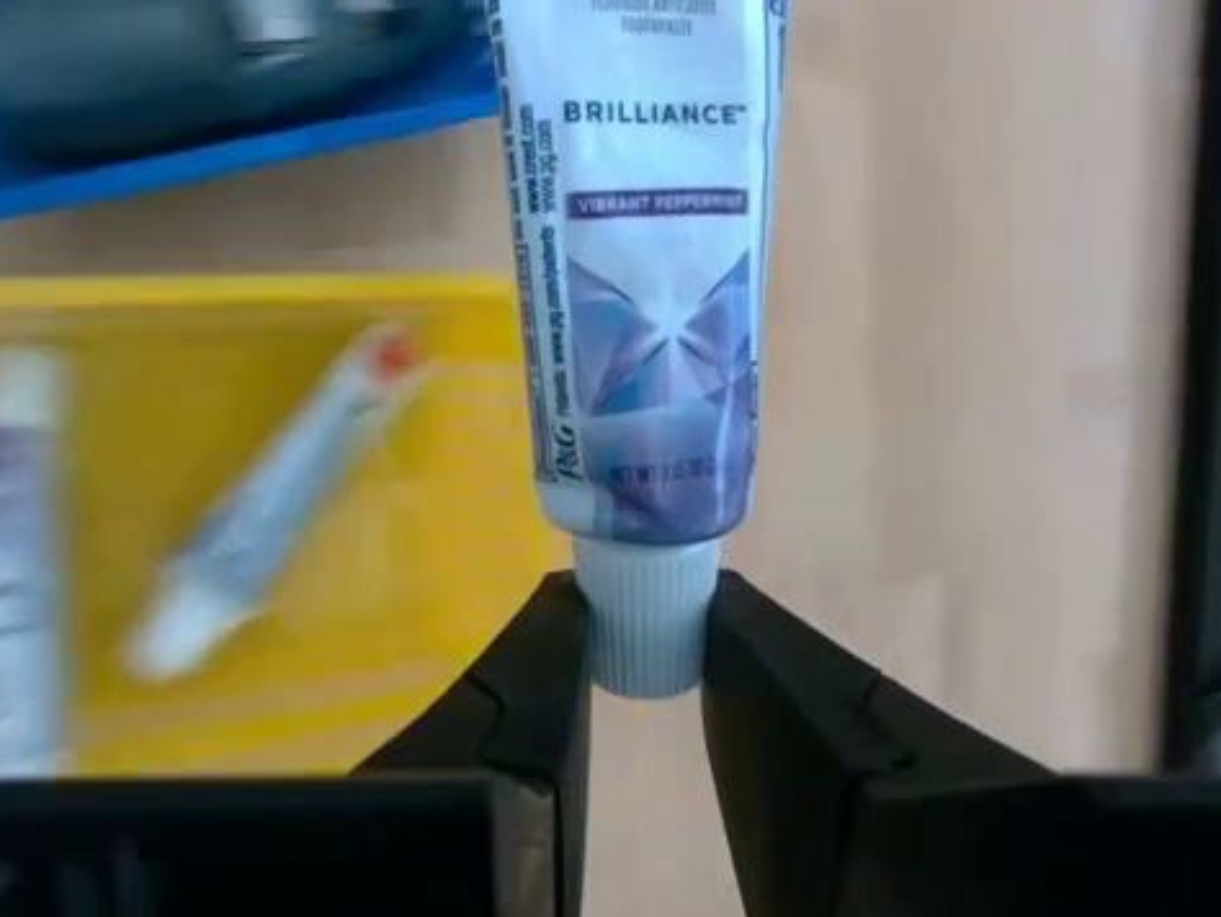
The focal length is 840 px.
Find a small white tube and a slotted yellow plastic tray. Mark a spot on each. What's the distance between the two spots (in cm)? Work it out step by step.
Small white tube: pixel (222, 573), depth: about 19.9 cm
Slotted yellow plastic tray: pixel (199, 354), depth: about 20.6 cm
Difference across the image: about 5.4 cm
Depth difference = 20.6 - 19.9 = 0.7 cm
Straight-line distance = sqrt(difference across the image^2 + depth difference^2) = sqrt(5.4^2 + 0.7^2) = 5.4 cm
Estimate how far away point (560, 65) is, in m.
0.08
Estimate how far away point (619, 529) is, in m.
0.10
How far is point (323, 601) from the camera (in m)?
0.23
